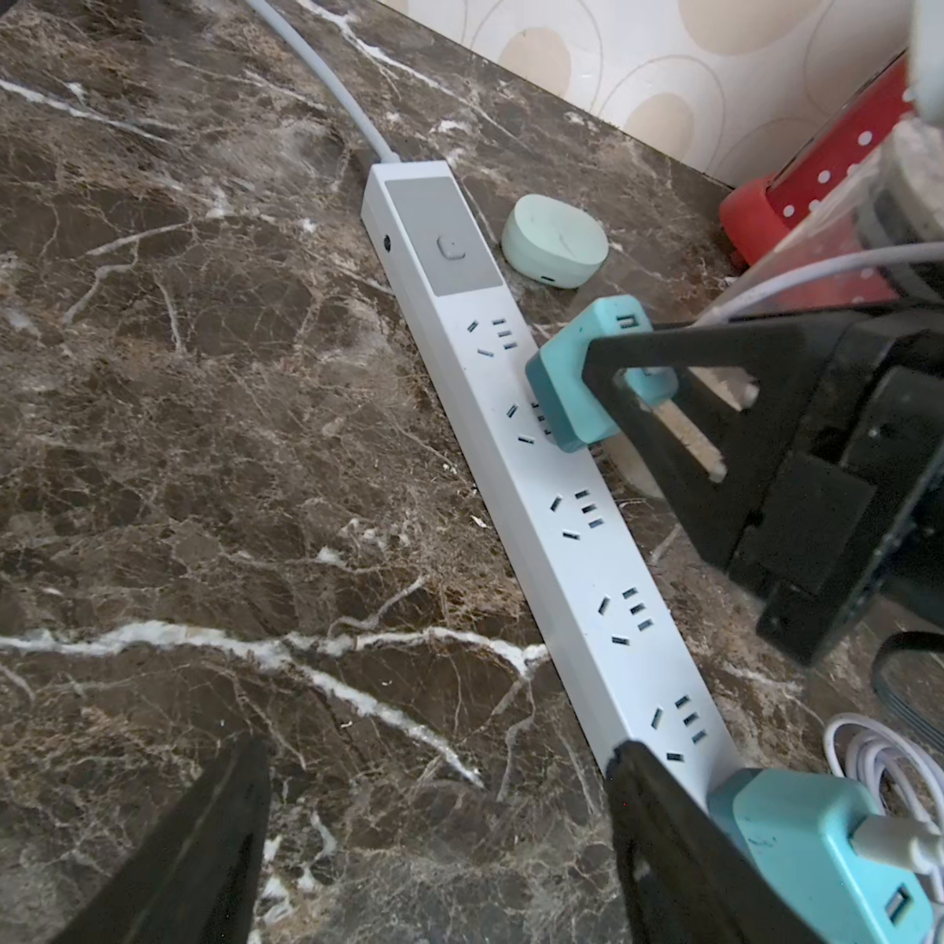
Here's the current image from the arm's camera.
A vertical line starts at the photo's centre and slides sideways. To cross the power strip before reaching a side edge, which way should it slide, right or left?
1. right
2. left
1
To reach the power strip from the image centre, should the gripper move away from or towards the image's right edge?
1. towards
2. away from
1
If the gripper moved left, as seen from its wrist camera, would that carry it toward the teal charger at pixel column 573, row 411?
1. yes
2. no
2
